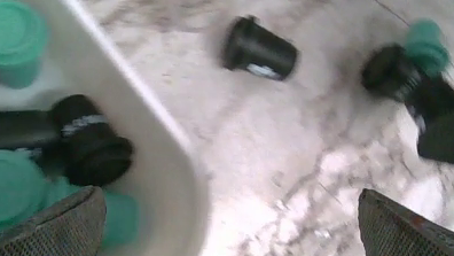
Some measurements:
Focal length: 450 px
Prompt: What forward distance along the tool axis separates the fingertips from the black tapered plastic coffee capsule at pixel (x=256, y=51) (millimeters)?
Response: About 134 millimeters.

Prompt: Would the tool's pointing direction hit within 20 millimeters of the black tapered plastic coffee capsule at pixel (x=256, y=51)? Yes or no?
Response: No.

